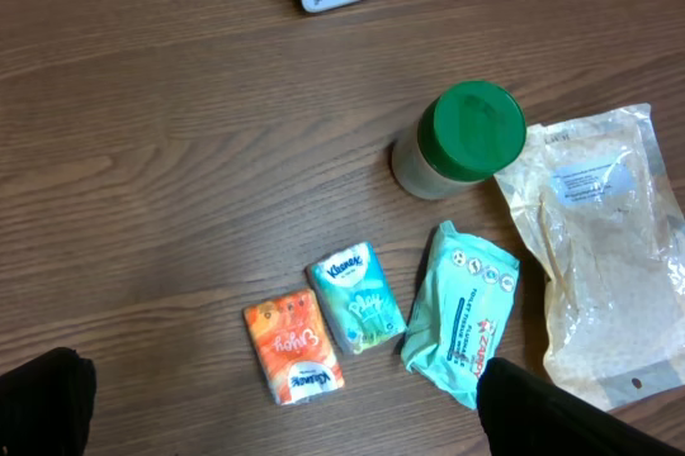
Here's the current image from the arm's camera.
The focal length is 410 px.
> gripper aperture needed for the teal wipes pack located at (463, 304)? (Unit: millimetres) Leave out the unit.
70
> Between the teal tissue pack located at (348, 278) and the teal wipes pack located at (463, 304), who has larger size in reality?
teal wipes pack
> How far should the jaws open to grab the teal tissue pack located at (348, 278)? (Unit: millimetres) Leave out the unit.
52
